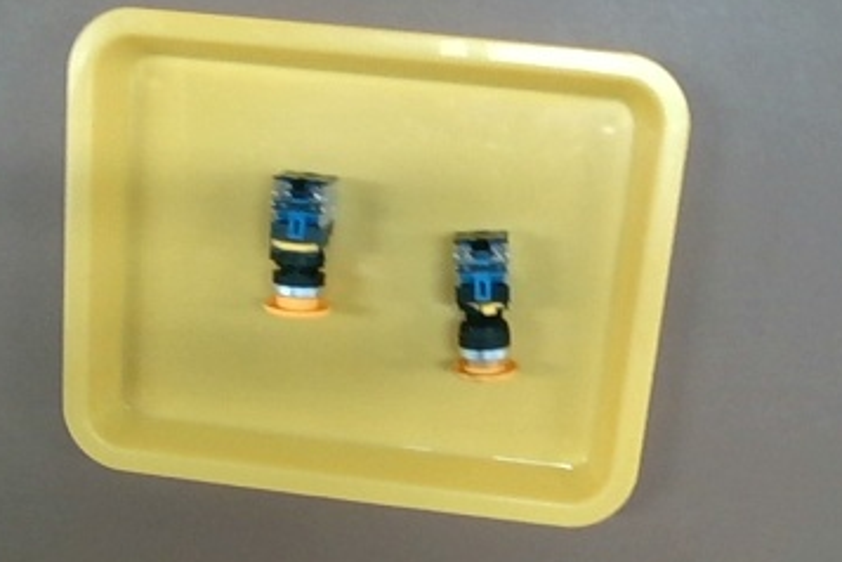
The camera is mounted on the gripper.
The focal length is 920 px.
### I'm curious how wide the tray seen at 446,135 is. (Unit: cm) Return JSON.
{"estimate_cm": 33.0}

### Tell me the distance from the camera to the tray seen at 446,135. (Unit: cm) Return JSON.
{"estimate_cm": 50.9}

